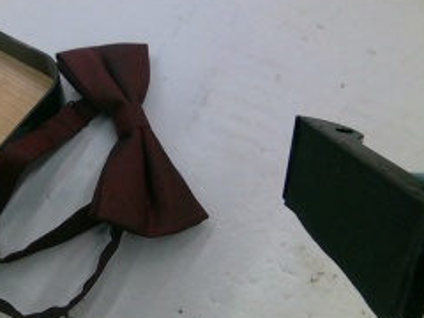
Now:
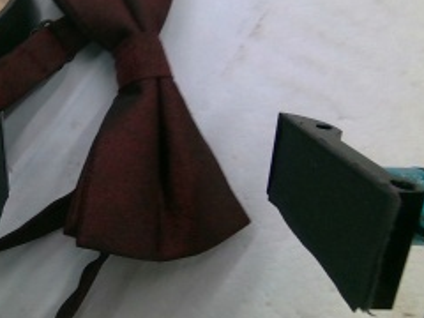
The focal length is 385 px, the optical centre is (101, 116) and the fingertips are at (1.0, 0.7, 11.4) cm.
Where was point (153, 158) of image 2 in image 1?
[141, 173]
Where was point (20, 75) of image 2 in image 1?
[55, 132]
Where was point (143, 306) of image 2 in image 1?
[143, 281]
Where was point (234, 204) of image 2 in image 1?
[196, 205]
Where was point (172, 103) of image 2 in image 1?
[151, 142]
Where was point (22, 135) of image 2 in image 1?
[55, 174]
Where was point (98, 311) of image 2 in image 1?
[111, 287]
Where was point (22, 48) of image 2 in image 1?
[56, 117]
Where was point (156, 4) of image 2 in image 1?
[138, 87]
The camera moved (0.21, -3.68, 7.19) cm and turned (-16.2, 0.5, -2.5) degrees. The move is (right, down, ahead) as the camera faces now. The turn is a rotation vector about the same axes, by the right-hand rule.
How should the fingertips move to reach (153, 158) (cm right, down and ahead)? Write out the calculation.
Same point in image 1: (141, 173)
Lens distortion: small
With the camera's turn undone = (141, 173) rotated by (16.2, -0.5, 2.5) degrees = (137, 65)
Disparity in y = 65 - 158 = -93 px
Pixels from centre = 65 - 116 = -51 px
Depth = (focal length * move down - pixels from centre * move ahead) / disparity = (385 * (-3.68) - (-51) * 7.19) / (-93) = (-1416.8 - (-366.69)) / (-93) = -1050.11 / (-93) = 11.3 cm
Right of the camera = (x - centre x) * depth / focal length = (153 - 101) * 11.3 / 385 = 1.5 cm
Down from the camera = (y - centre y) * depth / focal length = (158 - 116) * 11.3 / 385 = 1.2 cm
Offset = (right, down, depth) - fingertips = (1.5, 1.2, 11.3) - (1.0, 0.7, 11.4) = (0.5, 0.5, -0.1) cm
Between the fingers? yes
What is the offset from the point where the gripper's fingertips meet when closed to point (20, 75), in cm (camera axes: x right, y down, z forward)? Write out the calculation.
Same point in image 1: (55, 132)
Lens distortion: small
With the camera's turn undone = (55, 132) rotated by (16.2, -0.5, 2.5) degrees = (52, 19)
Disparity in y = 19 - 75 = -56 px
Pixels from centre = 19 - 116 = -97 px
Depth = (focal length * move down - pixels from centre * move ahead) / disparity = (385 * (-3.68) - (-97) * 7.19) / (-56) = (-1416.8 - (-697.43)) / (-56) = -719.37 / (-56) = 12.8 cm
Right of the camera = (x - centre x) * depth / focal length = (20 - 101) * 12.8 / 385 = -2.7 cm
Down from the camera = (y - centre y) * depth / focal length = (75 - 116) * 12.8 / 385 = -1.4 cm
Offset = (right, down, depth) - fingertips = (-2.7, -1.4, 12.8) - (1.0, 0.7, 11.4) = (-3.7, -2.1, 1.4) cm
Between the fingers? no
